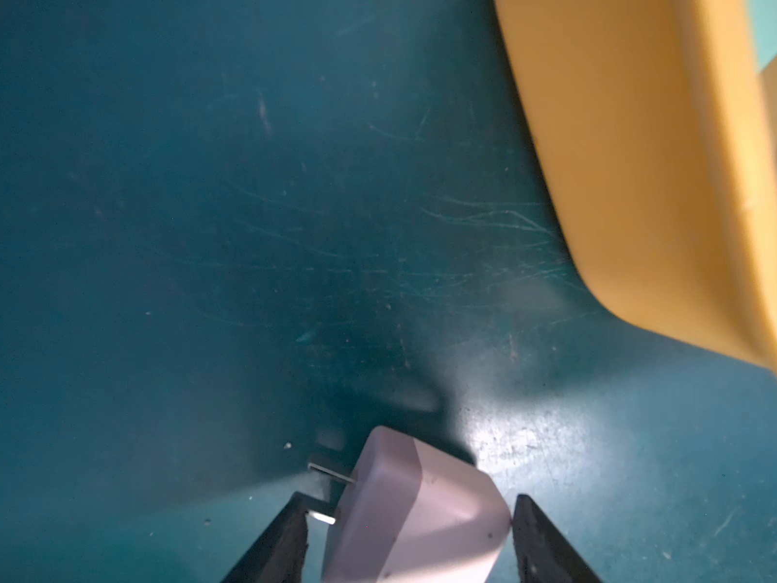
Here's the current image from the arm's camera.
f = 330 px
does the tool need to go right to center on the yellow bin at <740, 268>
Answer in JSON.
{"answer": true}
